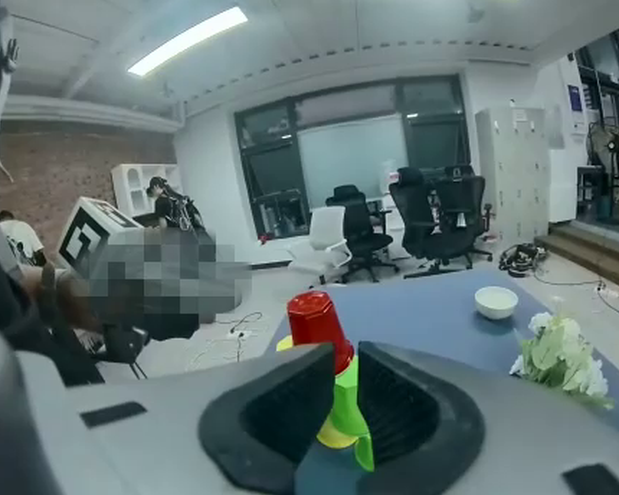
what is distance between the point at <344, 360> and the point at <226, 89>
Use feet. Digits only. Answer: 13.1
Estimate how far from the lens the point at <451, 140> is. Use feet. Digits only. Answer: 8.7
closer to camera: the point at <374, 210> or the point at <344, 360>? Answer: point at <344, 360>
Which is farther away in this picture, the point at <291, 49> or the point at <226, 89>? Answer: point at <226, 89>
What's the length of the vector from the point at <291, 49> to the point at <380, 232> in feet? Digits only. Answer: 8.9
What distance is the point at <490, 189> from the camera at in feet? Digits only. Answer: 7.2
